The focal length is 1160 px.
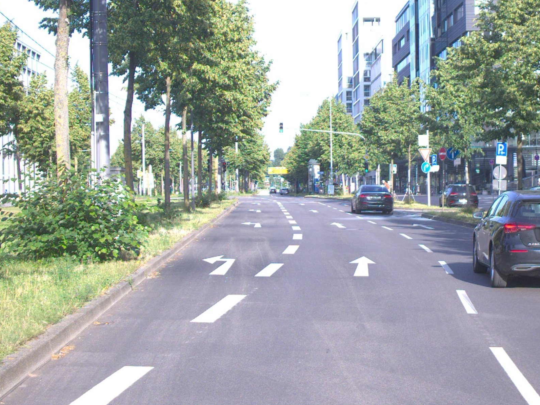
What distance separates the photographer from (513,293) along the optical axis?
16489mm

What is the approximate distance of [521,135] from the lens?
40.7 meters

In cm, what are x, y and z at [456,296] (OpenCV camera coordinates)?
(258, 129, 1607)

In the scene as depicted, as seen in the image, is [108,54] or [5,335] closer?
[5,335]

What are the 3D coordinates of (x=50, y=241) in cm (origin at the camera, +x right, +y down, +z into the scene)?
(-348, 62, 1844)

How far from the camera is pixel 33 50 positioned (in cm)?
5773

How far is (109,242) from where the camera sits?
18.9m

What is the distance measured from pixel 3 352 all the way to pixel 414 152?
70.1 metres

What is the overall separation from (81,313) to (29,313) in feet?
1.97

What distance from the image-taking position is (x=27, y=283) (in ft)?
50.6

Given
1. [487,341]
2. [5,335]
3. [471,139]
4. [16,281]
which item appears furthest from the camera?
[471,139]

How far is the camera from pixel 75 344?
10.8 meters

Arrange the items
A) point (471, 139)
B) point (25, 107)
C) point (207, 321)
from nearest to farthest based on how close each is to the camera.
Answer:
1. point (207, 321)
2. point (471, 139)
3. point (25, 107)

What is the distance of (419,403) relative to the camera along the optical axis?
325 inches

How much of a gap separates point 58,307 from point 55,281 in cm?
308

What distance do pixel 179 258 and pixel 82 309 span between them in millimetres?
10162

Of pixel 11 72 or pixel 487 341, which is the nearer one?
pixel 487 341

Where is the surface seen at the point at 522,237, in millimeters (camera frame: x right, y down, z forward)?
(3489, 477, 16028)

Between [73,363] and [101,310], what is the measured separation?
2.74 metres

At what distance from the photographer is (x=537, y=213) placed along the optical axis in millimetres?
16147

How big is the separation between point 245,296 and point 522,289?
4267mm

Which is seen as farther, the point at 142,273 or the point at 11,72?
the point at 11,72

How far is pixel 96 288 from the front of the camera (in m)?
13.4
